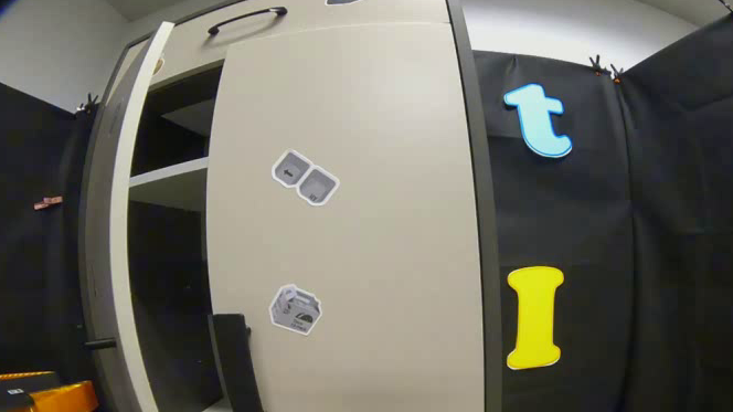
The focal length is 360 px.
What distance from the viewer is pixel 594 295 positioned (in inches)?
32.37

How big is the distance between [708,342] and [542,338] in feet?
1.55

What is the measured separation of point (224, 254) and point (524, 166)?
846 millimetres

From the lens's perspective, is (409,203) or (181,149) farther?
(181,149)

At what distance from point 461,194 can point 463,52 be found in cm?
17.9

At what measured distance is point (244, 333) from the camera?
0.29m

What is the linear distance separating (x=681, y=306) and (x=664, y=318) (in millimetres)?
76

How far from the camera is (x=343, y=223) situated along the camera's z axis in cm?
32.0

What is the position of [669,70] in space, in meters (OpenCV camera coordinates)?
(0.856, -0.536, 0.709)

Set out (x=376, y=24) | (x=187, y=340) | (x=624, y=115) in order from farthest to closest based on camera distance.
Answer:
(x=624, y=115)
(x=187, y=340)
(x=376, y=24)

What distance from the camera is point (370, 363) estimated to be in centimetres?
29.2

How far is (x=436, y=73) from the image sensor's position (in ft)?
1.10

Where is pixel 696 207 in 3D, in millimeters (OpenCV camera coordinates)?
(837, -52, 632)

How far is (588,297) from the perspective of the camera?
32.36 inches

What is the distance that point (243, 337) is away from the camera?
291 millimetres

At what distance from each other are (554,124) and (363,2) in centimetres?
81.1

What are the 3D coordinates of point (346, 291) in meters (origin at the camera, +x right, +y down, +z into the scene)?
(-0.019, 0.085, 0.308)

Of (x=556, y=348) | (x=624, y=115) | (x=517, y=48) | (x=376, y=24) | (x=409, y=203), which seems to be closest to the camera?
(x=409, y=203)

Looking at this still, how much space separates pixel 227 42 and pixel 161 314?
1.570 feet

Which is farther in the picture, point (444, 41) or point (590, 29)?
point (590, 29)

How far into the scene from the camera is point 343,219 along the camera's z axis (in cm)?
32.1

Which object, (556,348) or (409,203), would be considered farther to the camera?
(556,348)

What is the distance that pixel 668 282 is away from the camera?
694 millimetres
